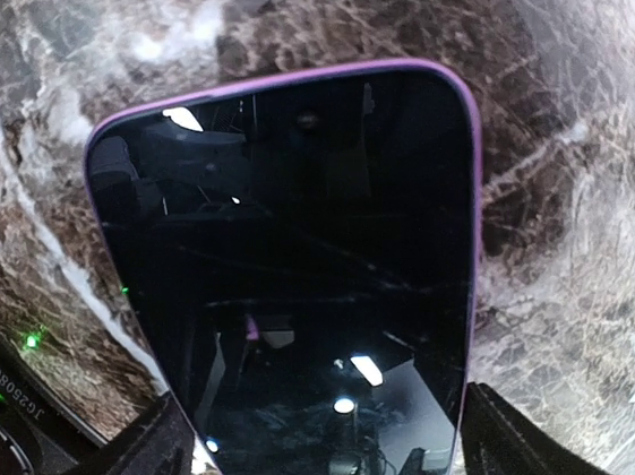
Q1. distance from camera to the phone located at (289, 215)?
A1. 73 mm.

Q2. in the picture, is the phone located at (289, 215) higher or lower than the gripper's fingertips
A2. Higher.

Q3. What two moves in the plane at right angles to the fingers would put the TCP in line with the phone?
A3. Left: 8 mm, then up: 55 mm.

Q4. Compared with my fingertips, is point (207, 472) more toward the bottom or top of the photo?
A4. Bottom.

